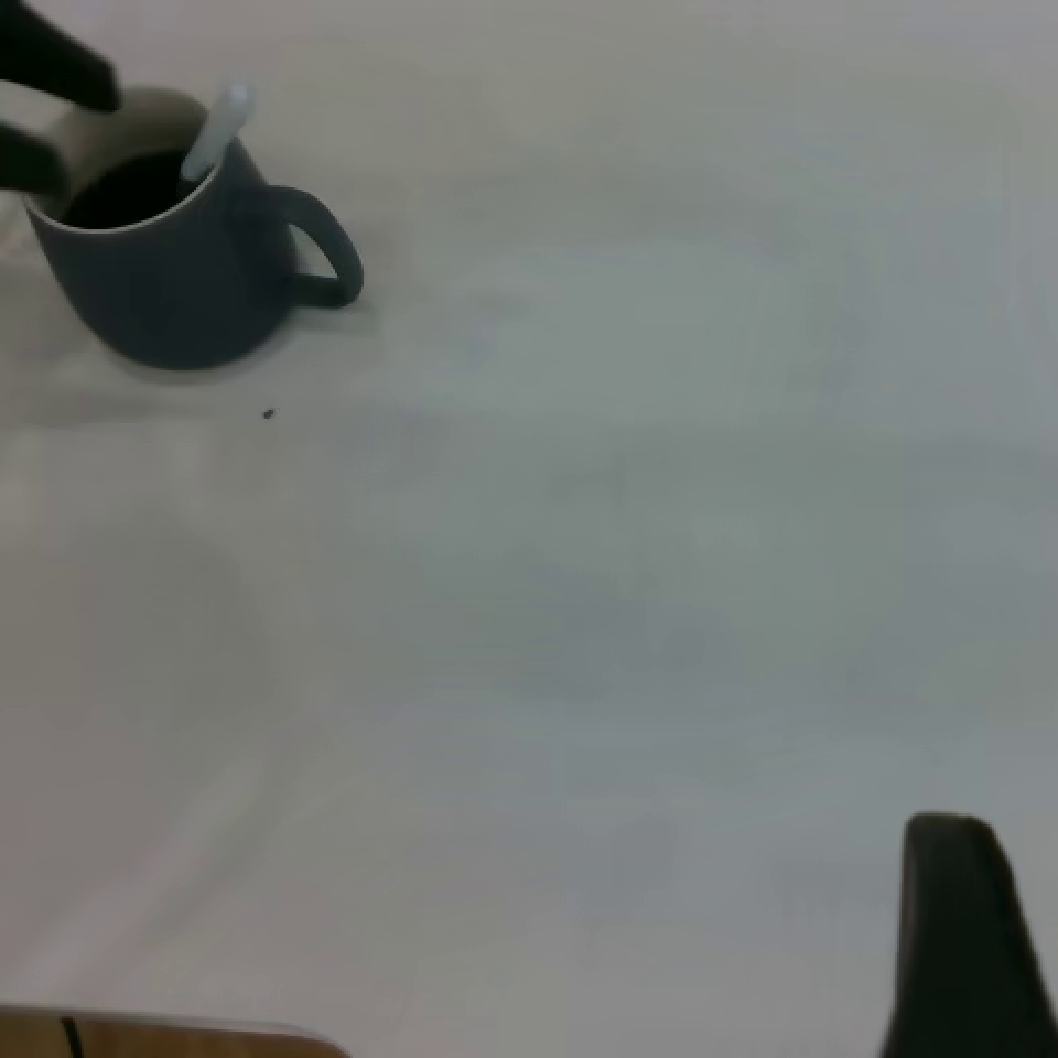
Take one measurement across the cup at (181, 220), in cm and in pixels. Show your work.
Actual size ≈ 9.0 cm
Edge pixels: (61, 281), (264, 180)
Size in pixels = √((264 − 61)² + (281 − 180)²) = 227 px
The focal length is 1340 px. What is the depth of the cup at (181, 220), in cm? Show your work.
Distance from the camera = focal length × actual size / size in pixels = 1340 × 9.0 / 227 = 53.1 cm
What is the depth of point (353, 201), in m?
0.627
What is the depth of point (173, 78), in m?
0.667
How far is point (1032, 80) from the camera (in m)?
0.667
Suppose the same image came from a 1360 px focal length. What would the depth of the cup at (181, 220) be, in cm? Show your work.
Distance from the camera = focal length × actual size / size in pixels = 1360 × 9.0 / 227 = 53.9 cm
